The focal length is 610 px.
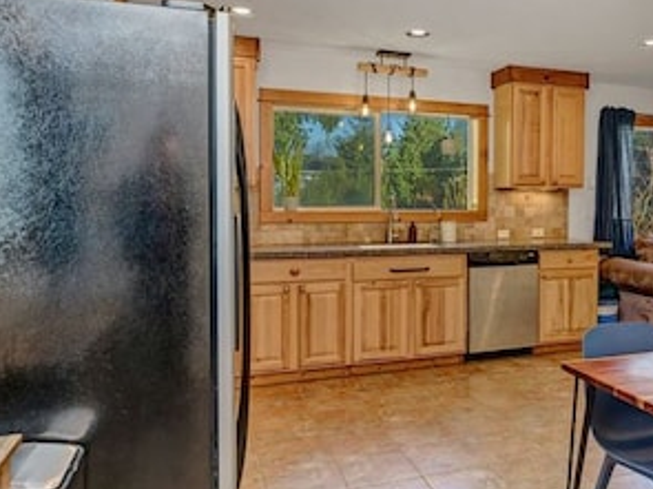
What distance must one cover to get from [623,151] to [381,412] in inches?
131

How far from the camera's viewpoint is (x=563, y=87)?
16.1 ft

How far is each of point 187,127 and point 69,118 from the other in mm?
248

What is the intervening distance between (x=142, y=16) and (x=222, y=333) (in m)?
0.79

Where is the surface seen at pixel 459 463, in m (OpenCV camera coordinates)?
(0.65, 1.03, 2.88)

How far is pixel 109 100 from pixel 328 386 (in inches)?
120

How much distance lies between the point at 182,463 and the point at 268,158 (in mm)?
3295

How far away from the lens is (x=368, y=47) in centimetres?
464

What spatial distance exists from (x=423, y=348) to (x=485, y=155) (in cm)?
180

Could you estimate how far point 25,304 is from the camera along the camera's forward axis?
5.10 ft

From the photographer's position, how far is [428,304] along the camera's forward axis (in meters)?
4.43

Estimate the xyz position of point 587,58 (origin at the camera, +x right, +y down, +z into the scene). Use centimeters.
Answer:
(209, -149, 447)

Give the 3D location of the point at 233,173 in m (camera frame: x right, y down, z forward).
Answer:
(-0.22, -0.19, 1.67)

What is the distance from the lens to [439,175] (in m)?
5.15

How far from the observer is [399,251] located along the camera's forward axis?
4392 mm

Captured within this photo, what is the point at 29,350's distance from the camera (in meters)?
1.56

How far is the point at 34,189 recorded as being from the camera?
1.53m

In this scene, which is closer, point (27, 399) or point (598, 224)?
point (27, 399)

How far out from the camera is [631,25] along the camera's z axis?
3.55m

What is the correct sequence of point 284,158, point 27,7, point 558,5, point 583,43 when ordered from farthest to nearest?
point 284,158
point 583,43
point 558,5
point 27,7

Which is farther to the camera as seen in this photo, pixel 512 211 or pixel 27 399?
pixel 512 211

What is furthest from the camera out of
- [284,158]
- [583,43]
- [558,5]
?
[284,158]

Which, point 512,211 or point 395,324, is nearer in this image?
point 395,324
